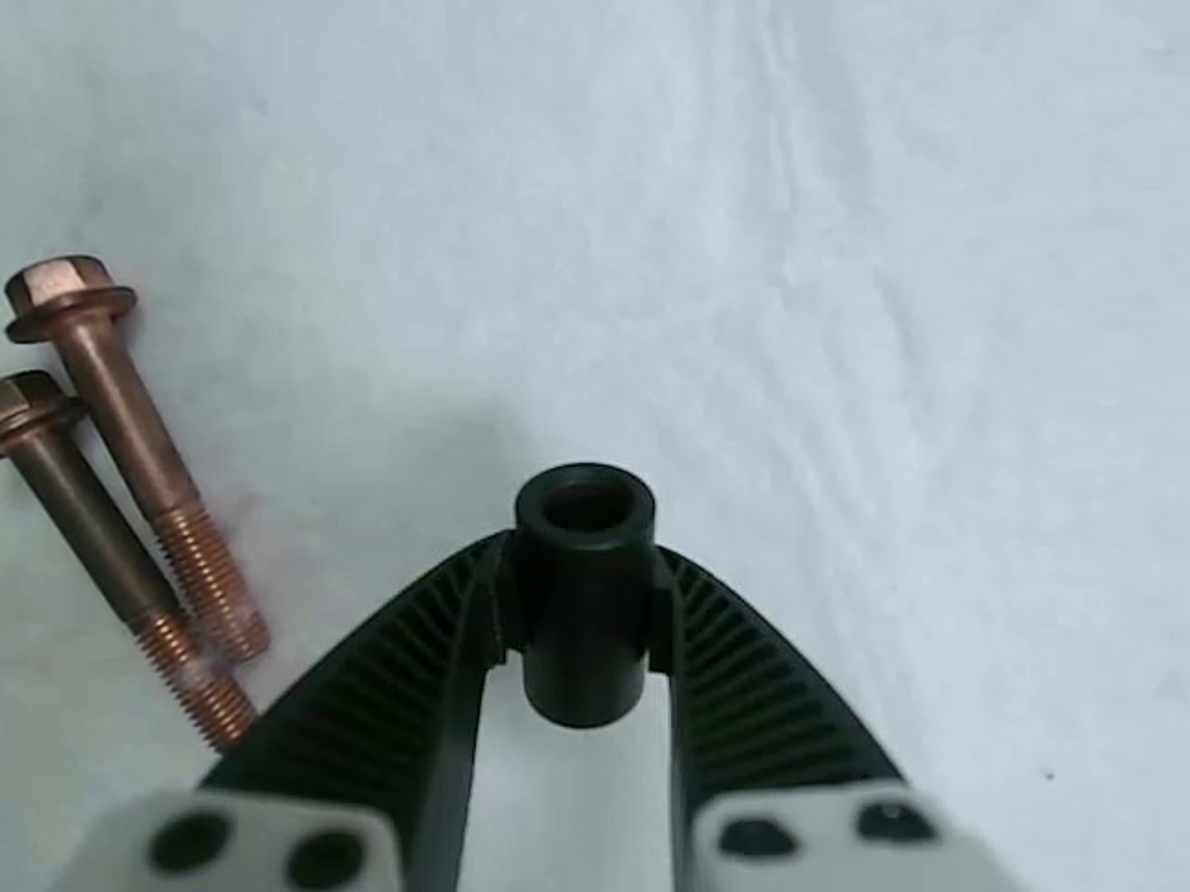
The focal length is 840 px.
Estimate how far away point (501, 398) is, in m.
0.149
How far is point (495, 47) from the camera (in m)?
0.145
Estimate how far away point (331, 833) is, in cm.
7.0
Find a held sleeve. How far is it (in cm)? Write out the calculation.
Pixel: (586, 642)
Endpoints: (561, 467), (609, 723)
Size in pixels = √((609 − 561)² + (723 − 467)²) = 260 px
Real size ≈ 4.2 cm
Distance = focal length × real size / size in pixels = 840 × 4.2 / 260 = 13.6 cm
